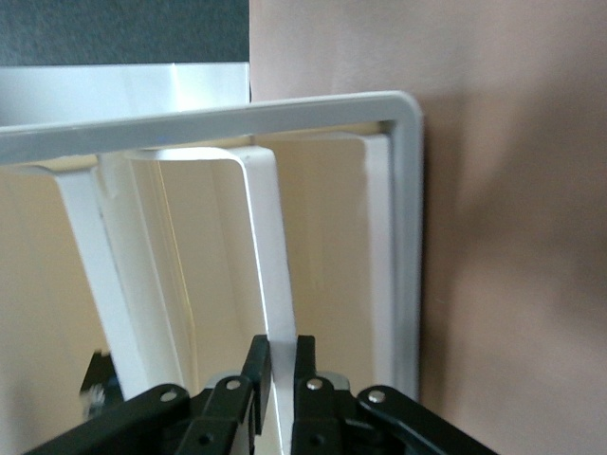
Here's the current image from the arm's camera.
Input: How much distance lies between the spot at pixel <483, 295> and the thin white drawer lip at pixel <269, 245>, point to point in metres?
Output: 0.099 metres.
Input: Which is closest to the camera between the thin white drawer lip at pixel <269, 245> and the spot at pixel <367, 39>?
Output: The thin white drawer lip at pixel <269, 245>.
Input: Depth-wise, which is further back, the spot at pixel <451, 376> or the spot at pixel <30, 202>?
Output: The spot at pixel <451, 376>.
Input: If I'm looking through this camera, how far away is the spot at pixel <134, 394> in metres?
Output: 0.178 metres.
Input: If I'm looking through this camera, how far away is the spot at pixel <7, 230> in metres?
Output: 0.166 metres.
